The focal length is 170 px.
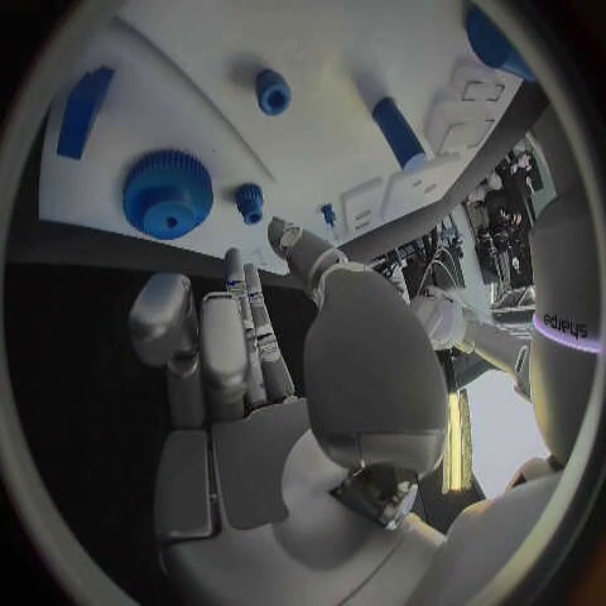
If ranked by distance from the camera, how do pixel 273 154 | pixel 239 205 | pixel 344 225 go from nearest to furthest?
pixel 273 154, pixel 239 205, pixel 344 225

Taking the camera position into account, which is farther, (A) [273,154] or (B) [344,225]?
(B) [344,225]

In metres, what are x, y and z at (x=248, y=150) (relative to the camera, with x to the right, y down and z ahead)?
(-0.032, -0.078, 0.091)

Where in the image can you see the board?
(316,76)

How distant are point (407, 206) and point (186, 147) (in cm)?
31.2

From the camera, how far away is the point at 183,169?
0.070 m

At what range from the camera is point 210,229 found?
146mm

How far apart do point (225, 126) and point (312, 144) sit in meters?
0.054

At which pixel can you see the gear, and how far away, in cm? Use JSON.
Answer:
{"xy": [167, 192], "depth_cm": 7.2}

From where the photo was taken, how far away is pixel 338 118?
0.077m

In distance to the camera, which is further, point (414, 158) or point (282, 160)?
point (282, 160)

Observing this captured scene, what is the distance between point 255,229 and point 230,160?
0.088m

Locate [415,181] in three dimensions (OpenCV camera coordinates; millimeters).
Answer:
(154, -126, 169)

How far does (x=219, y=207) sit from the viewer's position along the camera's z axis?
12.6cm

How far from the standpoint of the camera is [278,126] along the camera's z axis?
72mm

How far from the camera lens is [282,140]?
0.081 metres

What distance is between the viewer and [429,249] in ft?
2.146

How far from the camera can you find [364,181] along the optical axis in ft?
0.530

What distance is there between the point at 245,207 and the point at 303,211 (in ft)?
0.277
